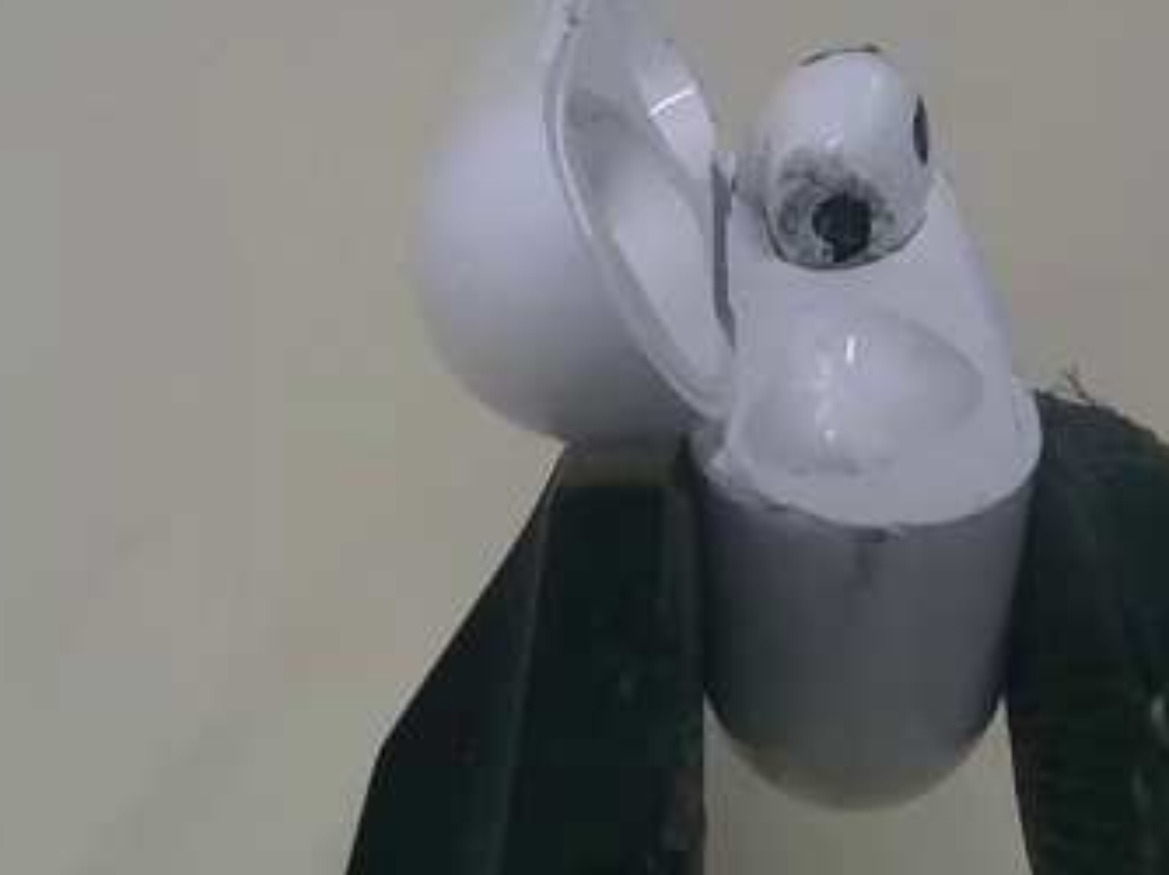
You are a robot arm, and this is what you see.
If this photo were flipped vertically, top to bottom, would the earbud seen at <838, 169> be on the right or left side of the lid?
right
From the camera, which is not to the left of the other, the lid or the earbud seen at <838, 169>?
the earbud
